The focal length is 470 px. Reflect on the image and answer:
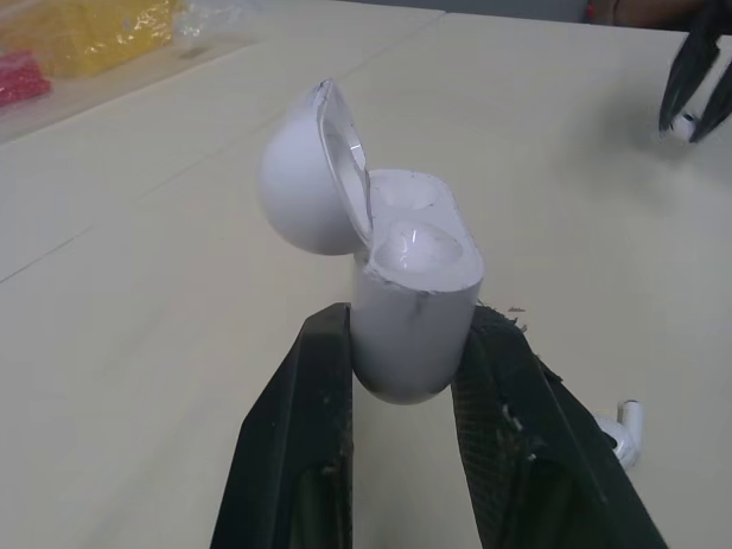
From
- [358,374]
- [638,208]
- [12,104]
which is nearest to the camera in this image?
[358,374]

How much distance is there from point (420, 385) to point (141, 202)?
25.4 cm

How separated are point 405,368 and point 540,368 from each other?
0.02 m

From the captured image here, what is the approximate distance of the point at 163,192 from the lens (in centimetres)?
28.6

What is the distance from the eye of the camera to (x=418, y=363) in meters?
0.07

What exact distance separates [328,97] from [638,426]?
0.15 m

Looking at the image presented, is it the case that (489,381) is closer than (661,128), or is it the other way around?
(489,381)

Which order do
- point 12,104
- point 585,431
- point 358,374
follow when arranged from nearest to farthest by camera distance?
point 585,431 → point 358,374 → point 12,104

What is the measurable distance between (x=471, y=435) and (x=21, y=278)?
24.4 centimetres

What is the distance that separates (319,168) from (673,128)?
0.31 metres

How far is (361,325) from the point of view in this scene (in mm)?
76

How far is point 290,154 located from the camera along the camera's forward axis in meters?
0.07

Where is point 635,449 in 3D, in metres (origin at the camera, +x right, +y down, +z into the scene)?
(0.088, 0.057, 0.151)

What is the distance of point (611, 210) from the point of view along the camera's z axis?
0.838 ft

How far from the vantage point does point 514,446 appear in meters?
0.06

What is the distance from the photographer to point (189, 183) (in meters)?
0.29

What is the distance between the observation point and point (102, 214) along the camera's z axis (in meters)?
0.27

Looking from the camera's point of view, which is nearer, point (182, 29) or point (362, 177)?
point (362, 177)

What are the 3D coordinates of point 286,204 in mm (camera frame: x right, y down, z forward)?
(-12, -10, 68)

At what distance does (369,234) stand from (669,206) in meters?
0.25

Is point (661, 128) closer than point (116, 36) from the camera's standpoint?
Yes

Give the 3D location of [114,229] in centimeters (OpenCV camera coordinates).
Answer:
(-14.0, -2.5, 25.8)

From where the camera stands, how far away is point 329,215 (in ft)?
0.22
